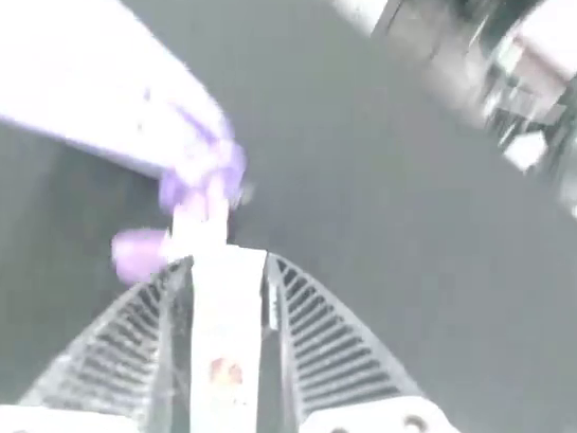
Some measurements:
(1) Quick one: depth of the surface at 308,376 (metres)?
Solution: Looks like 0.097 metres.
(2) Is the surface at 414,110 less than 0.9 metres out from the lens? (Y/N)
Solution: Y
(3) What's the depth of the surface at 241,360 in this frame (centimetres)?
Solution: That's 13.5 centimetres.
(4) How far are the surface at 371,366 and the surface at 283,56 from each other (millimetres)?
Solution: 296 millimetres
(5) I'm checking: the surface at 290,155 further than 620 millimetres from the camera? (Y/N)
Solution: N
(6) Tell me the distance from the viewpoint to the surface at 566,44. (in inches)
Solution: The camera is 55.5 inches from the surface at 566,44.
